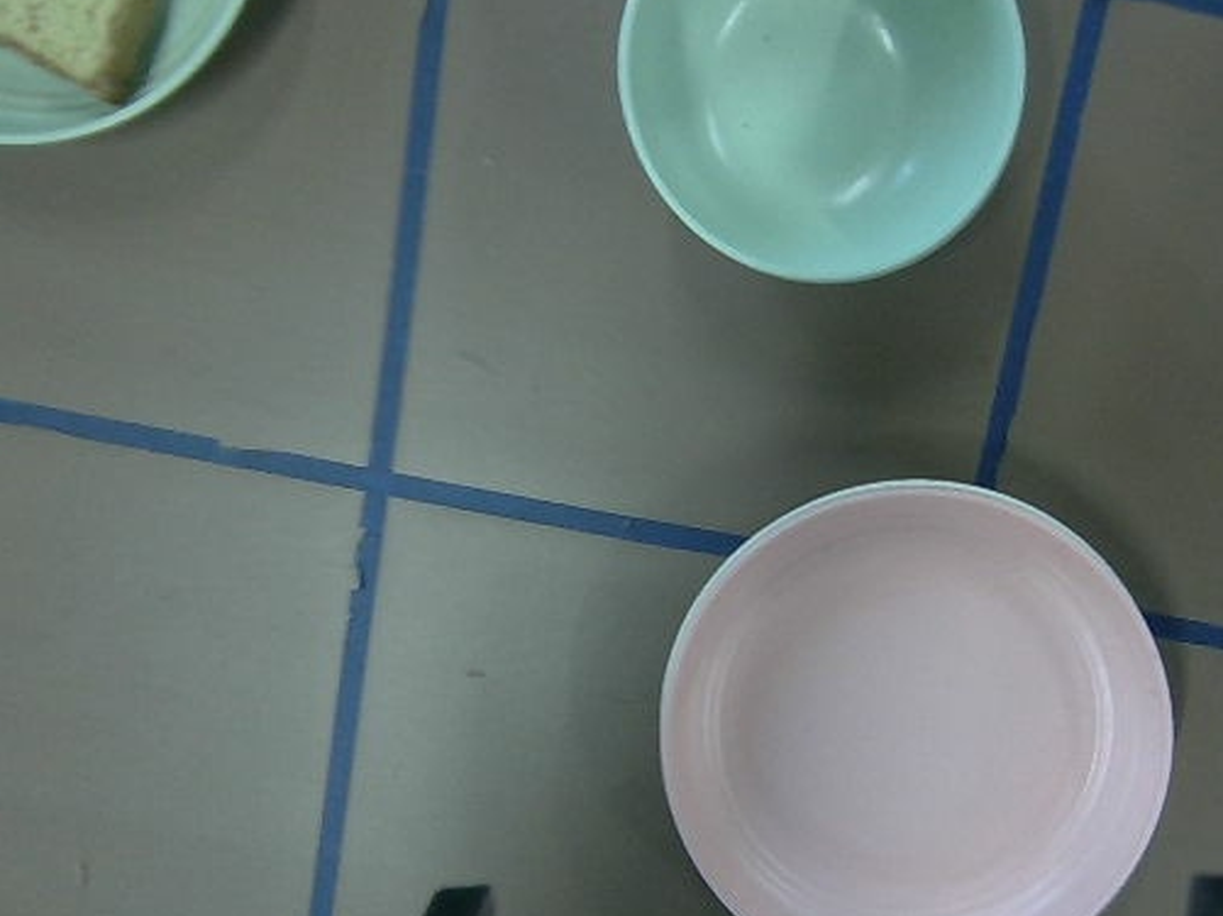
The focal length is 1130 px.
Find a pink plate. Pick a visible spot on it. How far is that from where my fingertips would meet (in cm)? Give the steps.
Where the fingertips would meet: pixel (833, 907), depth ≈ 16.0 cm
Pink plate: pixel (921, 724), depth ≈ 47.8 cm
Forward = object depth − fingertip depth = 47.8 − 16.0 = 31.8 cm
Right of the fingertips ≈ 6.1 cm
Down from the fingertips ≈ 3.8 cm
Straight-line distance = √(forward² + right² + down²) = √(31.8² + 6.1² + 3.8²) = 32.6 cm
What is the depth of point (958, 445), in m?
0.465
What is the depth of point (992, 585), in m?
0.464
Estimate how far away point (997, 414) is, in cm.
46.3
